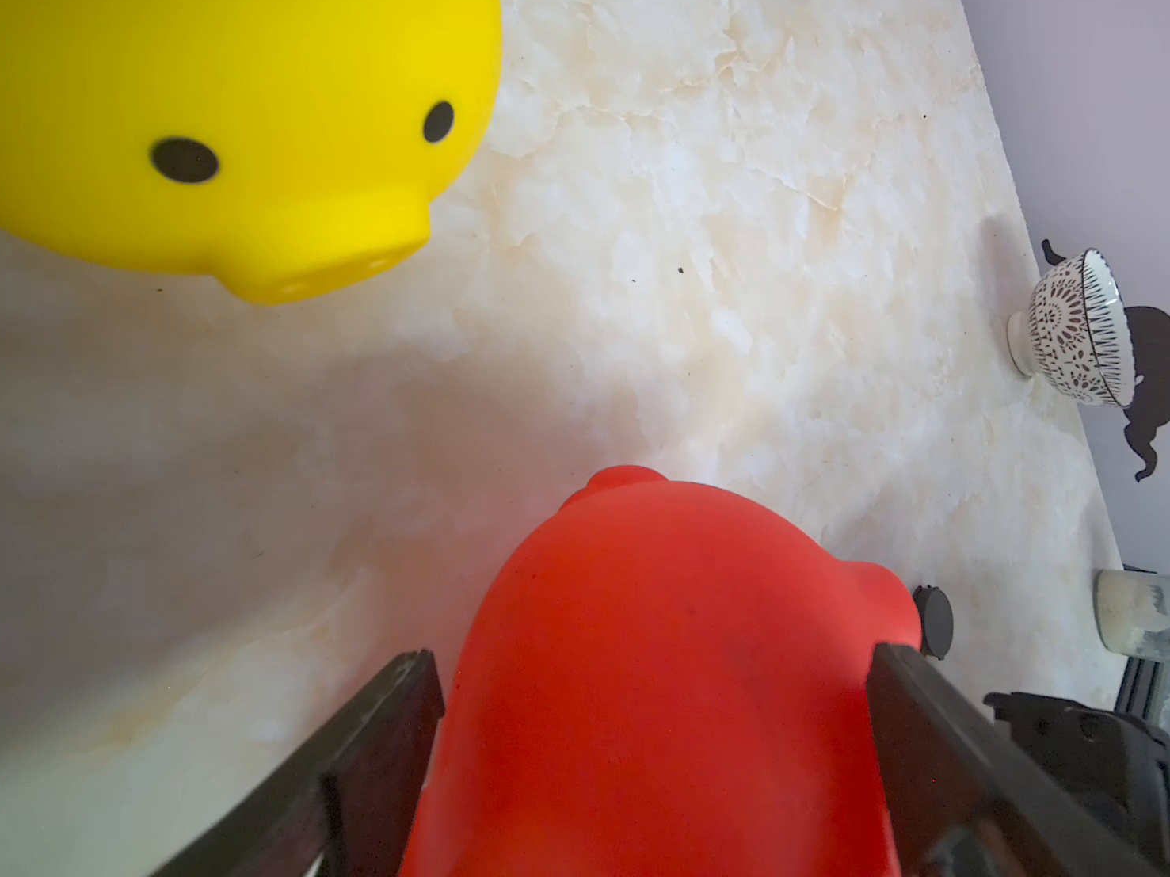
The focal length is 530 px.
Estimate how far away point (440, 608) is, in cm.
14.9
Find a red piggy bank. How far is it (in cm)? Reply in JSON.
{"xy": [657, 726], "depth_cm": 8.1}
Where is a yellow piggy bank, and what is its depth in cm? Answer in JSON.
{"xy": [182, 99], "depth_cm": 6.7}
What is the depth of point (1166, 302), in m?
0.508
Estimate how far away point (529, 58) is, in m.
0.195
